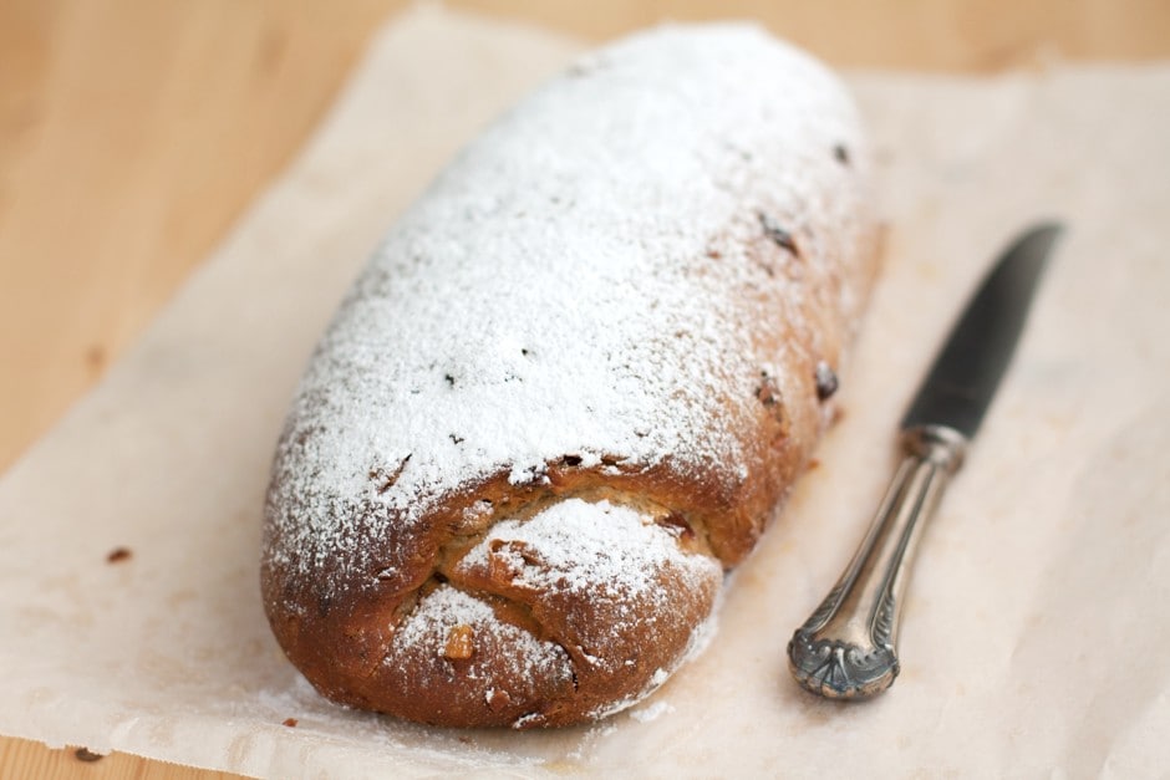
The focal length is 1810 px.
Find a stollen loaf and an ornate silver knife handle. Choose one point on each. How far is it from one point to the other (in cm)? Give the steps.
Stollen loaf: at (575, 388), depth ≈ 41.8 cm
Ornate silver knife handle: at (875, 580), depth ≈ 43.0 cm
Difference across the image ≈ 8.4 cm
Depth difference = 43.0 − 41.8 = 1.2 cm
Total distance = √(difference across the image² + depth difference²) = √(8.4² + 1.2²) = 8.5 cm
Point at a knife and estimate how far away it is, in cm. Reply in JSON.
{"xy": [919, 484], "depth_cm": 46.3}
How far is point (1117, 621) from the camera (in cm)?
42.9
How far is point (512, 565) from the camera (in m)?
0.405
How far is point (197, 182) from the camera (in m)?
0.608
